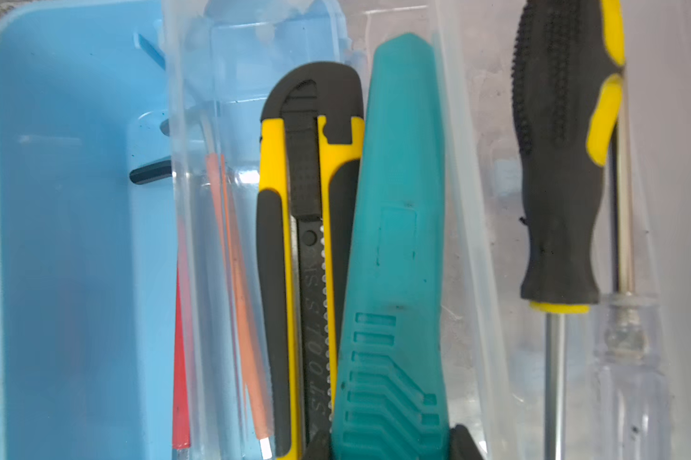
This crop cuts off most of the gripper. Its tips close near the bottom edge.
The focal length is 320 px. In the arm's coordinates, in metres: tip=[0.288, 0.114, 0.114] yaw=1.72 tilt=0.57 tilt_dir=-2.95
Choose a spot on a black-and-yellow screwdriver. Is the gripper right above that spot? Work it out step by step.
Black-and-yellow screwdriver: pixel (569, 54)
Spot straight below the gripper: (377, 446)
Offset right in the picture ≈ 0.046 m
Offset up in the picture ≈ 0.093 m
Picture right, in the arm's axes = (cos(yaw), sin(yaw)) = (cos(1.72), sin(1.72)) = (-0.149, 0.989)
Picture up, in the arm's axes = (-sin(yaw), cos(yaw)) = (-0.989, -0.149)
Move = offset right * picture right + offset up * picture up = 0.046 * (-0.149, 0.989) + 0.093 * (-0.989, -0.149) = (-0.099, 0.032) m
New position = tip + move = (0.288, 0.114) + (-0.099, 0.032) = (0.189, 0.146) m
Distance to move = sqrt((-0.099)^2 + 0.032^2) = 0.104 m
Lined up (within 0.02 m)? 0.104 >= 0.02, so no
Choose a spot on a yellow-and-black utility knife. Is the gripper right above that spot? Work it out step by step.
Yellow-and-black utility knife: pixel (313, 126)
Spot straight below the gripper: (377, 446)
Offset right in the picture ≈ -0.022 m
Offset up in the picture ≈ 0.098 m
Picture right, in the arm's axes = (cos(yaw), sin(yaw)) = (cos(1.72), sin(1.72)) = (-0.149, 0.989)
Picture up, in the arm's axes = (-sin(yaw), cos(yaw)) = (-0.989, -0.149)
Move = offset right * picture right + offset up * picture up = -0.022 * (-0.149, 0.989) + 0.098 * (-0.989, -0.149) = (-0.094, -0.036) m
New position = tip + move = (0.288, 0.114) + (-0.094, -0.036) = (0.194, 0.078) m
Distance to move = sqrt((-0.094)^2 + (-0.036)^2) = 0.101 m
Lined up (within 0.02 m)? 0.101 >= 0.02, so no
